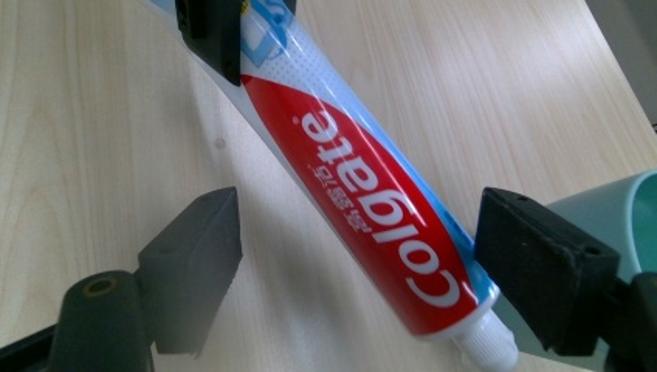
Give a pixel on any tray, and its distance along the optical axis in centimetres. no tray in this image
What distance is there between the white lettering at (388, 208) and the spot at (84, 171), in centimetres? 14.5 cm
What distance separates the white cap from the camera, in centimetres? 9.0 cm
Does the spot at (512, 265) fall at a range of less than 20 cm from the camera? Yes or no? yes
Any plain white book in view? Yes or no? no
